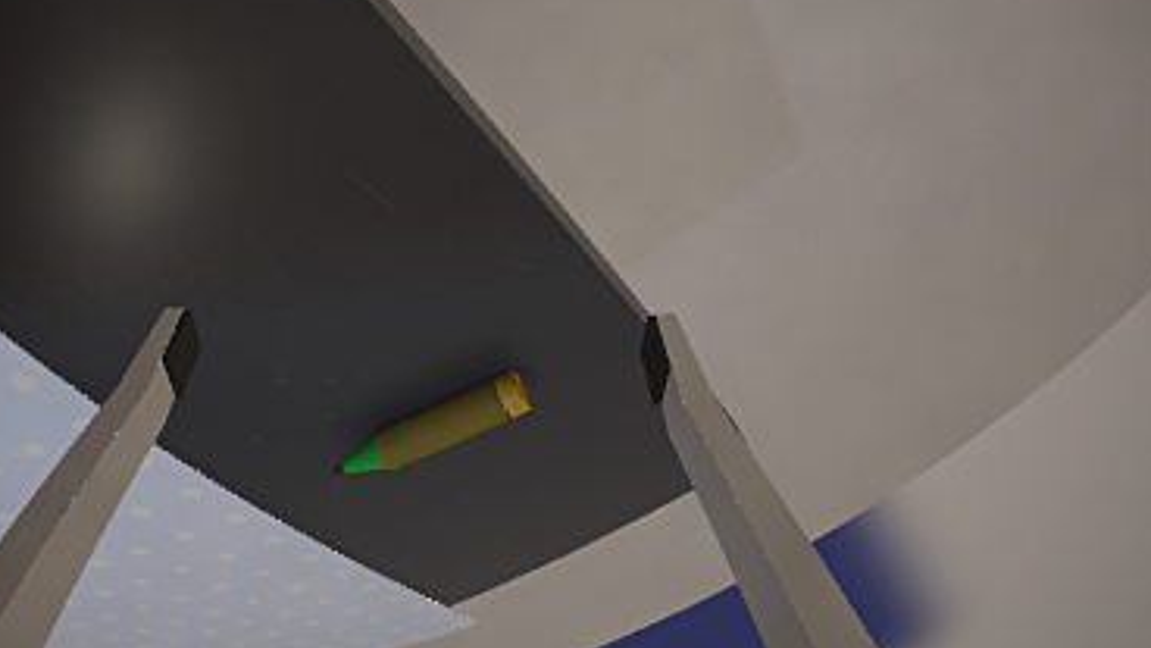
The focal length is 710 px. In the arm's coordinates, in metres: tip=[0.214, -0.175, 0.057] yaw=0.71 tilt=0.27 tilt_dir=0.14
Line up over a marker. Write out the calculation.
Marker: at (442, 427)
Spot straight below the gripper: (368, 120)
Gap right in the image: about 0.015 m
Gap up in the image: about -0.133 m
Image right, in the arm's axes = (cos(yaw), sin(yaw)) = (cos(0.71), sin(0.71)) = (0.758, 0.652)
Image up, in the arm's axes = (-sin(yaw), cos(yaw)) = (-0.652, 0.758)
Move = gap right * image right + gap up * image up = 0.015 * (0.758, 0.652) + (-0.133) * (-0.652, 0.758) = (0.098, -0.091) m
New position = tip + move = (0.214, -0.175) + (0.098, -0.091) = (0.312, -0.266) m
Length of the move = sqrt(0.098^2 + (-0.091)^2) = 0.134 m
Lined up already (within 0.02 m)? 0.134 >= 0.02, so no
